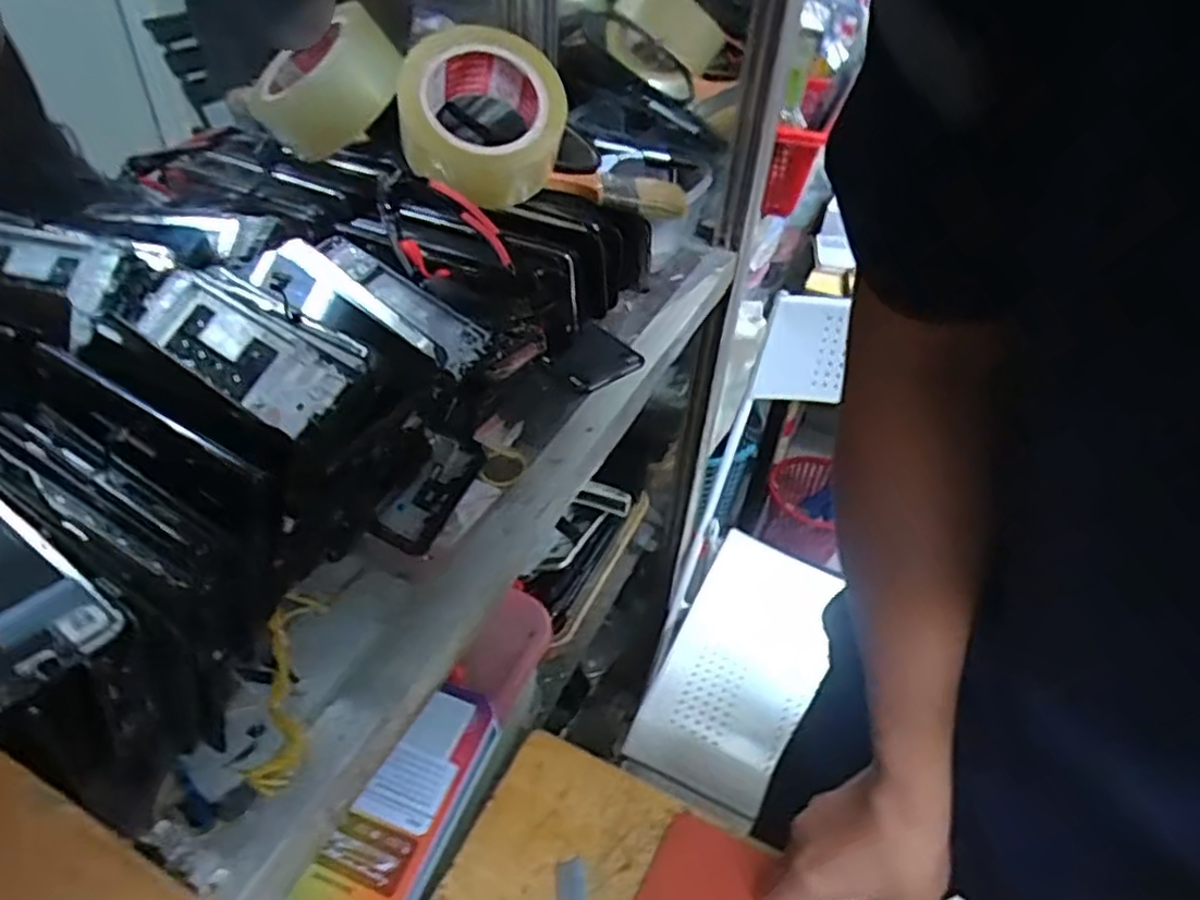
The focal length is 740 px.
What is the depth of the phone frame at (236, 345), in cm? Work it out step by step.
Opposite edges: (153, 292), (338, 399)
True size ≈ 11.1 cm
Size in pixels = √((338 − 153)² + (399 − 292)²) = 214 px
Distance from the camera = focal length × true size / size in pixels = 740 × 11.1 / 214 = 38.4 cm
